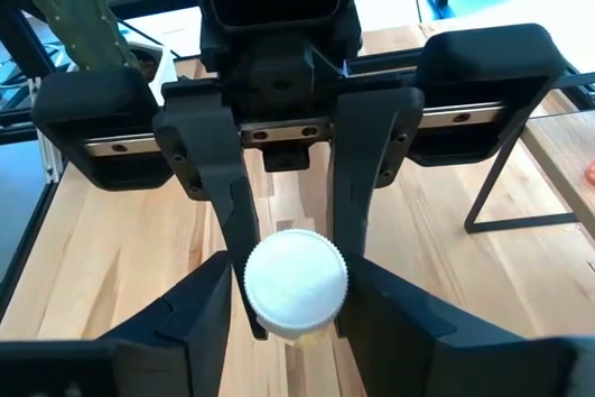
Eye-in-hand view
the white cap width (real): 2.5 cm
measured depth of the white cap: 8.8 cm
